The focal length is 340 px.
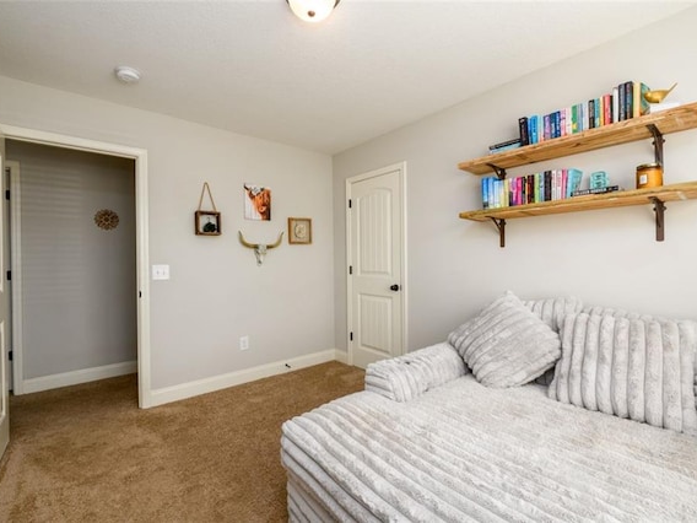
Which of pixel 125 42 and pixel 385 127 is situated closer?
pixel 125 42

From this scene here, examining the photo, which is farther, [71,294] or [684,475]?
[71,294]

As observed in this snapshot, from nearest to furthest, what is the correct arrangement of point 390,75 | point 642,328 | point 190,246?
point 642,328
point 390,75
point 190,246

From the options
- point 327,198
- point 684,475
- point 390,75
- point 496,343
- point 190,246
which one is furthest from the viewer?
point 327,198

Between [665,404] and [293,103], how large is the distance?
9.04ft

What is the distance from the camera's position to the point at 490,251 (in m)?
2.57

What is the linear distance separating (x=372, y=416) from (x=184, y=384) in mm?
2157

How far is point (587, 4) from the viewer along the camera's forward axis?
1719mm

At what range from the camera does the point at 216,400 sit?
283cm

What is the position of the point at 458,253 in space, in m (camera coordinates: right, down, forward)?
(0.86, -0.06, 2.76)

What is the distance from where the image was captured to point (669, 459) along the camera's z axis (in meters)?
1.20

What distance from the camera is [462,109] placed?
2.71m

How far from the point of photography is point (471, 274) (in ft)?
8.79

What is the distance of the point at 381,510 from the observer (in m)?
0.96

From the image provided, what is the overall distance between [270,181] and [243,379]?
196 centimetres

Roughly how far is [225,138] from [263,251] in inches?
43.4

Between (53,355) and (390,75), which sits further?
(53,355)

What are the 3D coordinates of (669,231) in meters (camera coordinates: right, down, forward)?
(1.64, -0.15, 1.84)

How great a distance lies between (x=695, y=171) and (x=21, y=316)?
4874 mm

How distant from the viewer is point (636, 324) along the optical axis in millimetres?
1639

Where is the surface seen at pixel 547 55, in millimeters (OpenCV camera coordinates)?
(1204, -1248, 2145)

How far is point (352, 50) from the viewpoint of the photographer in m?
2.00

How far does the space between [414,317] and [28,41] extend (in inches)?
124
